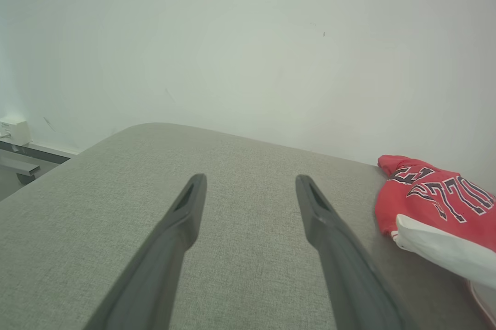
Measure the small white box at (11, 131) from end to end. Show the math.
Real size ≈ 10.3 cm
Opposite edges: (0, 134), (28, 127)
Size in pixels = √((28 − 0)² + (134 − 127)²) = 29 px
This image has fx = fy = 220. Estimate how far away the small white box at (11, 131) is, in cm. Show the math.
Depth = focal length × real size ÷ size in pixels = 220 × 10.3 ÷ 29 = 78.1 cm
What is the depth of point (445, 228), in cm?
24.9
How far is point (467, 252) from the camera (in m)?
0.162
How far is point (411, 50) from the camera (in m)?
0.518
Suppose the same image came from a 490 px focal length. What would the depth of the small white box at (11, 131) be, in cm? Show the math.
Depth = focal length × real size ÷ size in pixels = 490 × 10.3 ÷ 29 = 174.0 cm
